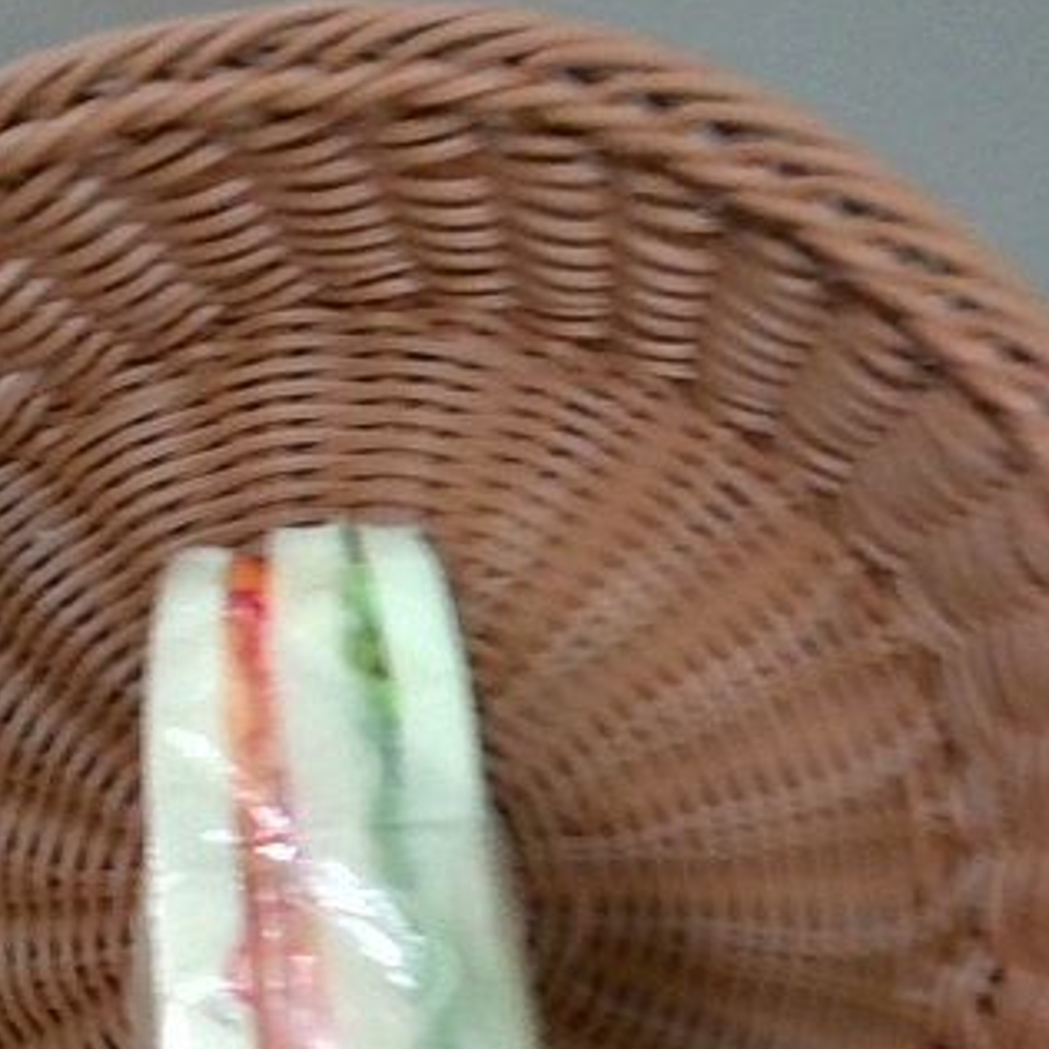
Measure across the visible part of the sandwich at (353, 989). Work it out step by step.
Actual span ≈ 5.3 cm
Opposite edges: (144, 1003), (525, 979)
Span in pixels = √((525 - 144)² + (1003 - 979)²) = 382 px
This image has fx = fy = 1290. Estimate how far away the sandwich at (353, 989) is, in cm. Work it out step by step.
Depth = focal length · actual span / span in pixels = 1290 · 5.3 / 382 = 17.9 cm
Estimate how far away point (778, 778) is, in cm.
24.0
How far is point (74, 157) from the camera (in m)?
0.202
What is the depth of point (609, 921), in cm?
24.7
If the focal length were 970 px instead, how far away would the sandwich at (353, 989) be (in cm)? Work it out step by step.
Depth = focal length · actual span / span in pixels = 970 · 5.3 / 382 = 13.5 cm
